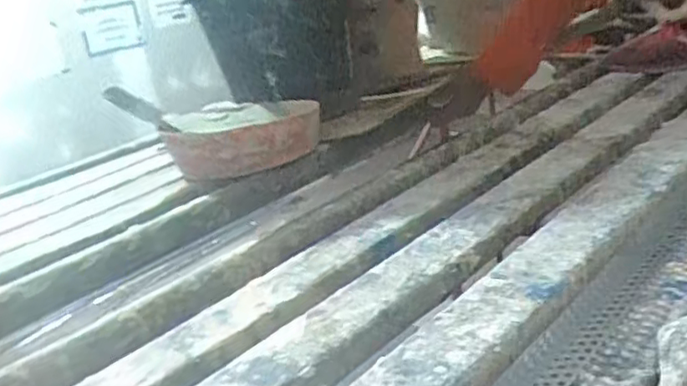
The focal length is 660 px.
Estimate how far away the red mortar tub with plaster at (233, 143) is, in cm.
86.6
